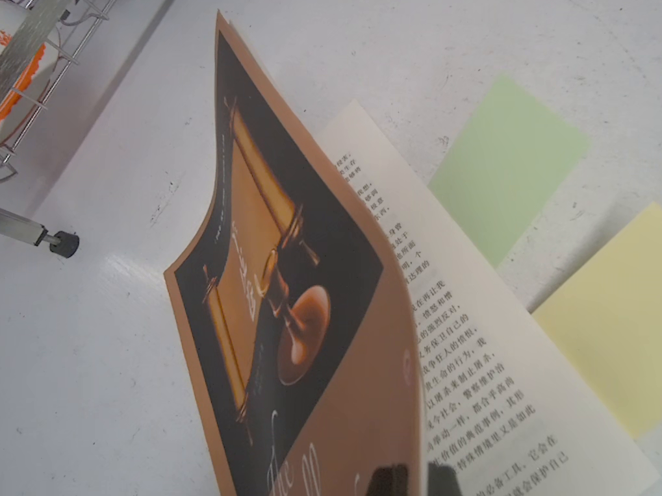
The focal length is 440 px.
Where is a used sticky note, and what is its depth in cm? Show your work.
Location: (514, 152)
Endpoints: (458, 223), (547, 107)
Size in pixels = √((547 − 458)² + (223 − 107)²) = 146 px
True size ≈ 6.5 cm
Distance from the camera = focal length × true size / size in pixels = 440 × 6.5 / 146 = 19.6 cm
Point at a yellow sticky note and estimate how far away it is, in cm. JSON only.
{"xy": [653, 321], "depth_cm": 15.5}
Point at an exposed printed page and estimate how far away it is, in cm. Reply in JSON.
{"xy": [540, 453], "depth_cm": 15.8}
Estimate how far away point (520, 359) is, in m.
0.169
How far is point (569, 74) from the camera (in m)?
0.204
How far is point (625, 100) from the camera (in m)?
0.190
